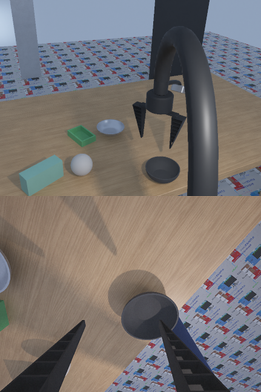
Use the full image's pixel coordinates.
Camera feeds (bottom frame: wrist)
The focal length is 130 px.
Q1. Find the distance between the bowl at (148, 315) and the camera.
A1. 270mm

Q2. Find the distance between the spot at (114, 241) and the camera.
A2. 207mm

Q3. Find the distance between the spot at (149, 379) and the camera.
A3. 1772mm

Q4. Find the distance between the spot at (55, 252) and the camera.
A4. 212mm

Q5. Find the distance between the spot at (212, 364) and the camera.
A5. 1665mm

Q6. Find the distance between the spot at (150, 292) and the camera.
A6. 216mm

